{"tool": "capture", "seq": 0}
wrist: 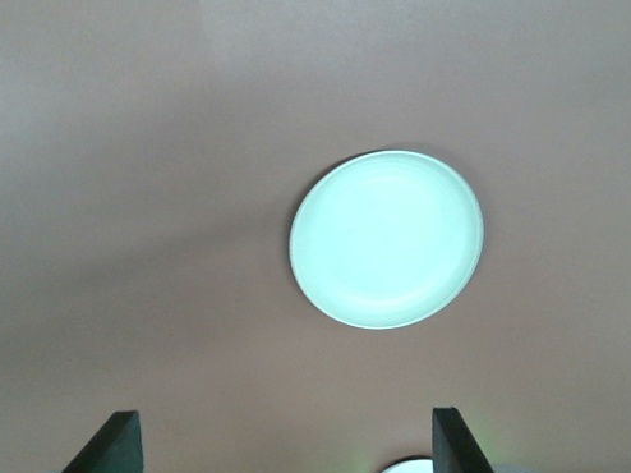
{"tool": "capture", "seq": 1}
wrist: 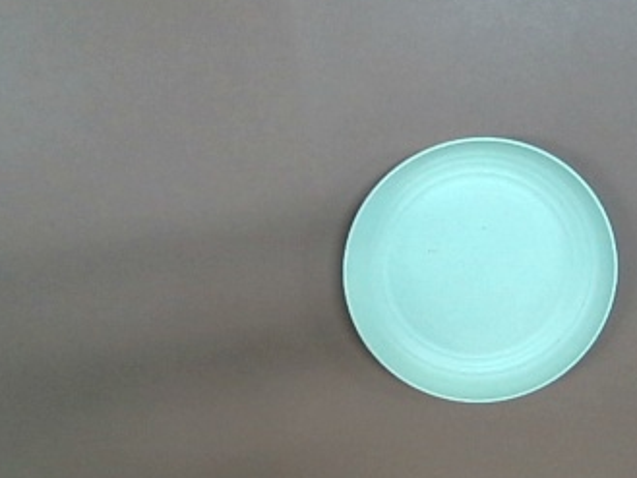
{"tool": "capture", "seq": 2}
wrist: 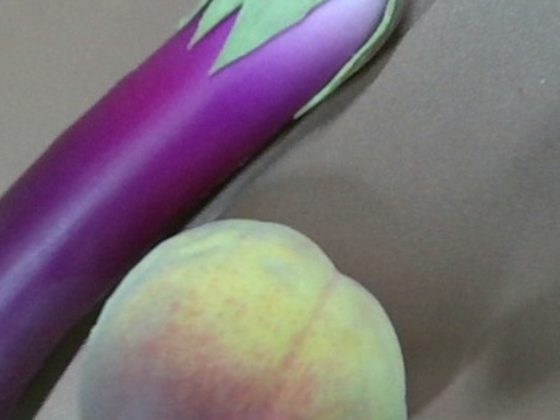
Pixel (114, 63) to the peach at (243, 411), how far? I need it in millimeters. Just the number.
117
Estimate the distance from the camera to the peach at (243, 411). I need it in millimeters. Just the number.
119
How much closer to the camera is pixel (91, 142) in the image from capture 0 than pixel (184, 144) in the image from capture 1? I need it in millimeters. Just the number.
112
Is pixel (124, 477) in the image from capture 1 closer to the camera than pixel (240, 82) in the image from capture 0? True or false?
False.
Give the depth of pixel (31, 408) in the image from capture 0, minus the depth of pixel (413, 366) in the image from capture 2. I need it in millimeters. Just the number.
480
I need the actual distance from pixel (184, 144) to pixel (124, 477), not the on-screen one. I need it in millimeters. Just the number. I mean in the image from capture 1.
316
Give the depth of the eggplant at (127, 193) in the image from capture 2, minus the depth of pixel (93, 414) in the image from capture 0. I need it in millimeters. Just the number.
-518
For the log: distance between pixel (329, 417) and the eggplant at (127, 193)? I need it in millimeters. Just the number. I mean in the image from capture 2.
69
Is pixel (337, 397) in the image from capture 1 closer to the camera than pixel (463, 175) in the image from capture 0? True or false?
False.
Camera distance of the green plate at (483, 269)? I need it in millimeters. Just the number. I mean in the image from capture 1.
625
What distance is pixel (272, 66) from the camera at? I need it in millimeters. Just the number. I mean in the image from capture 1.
620
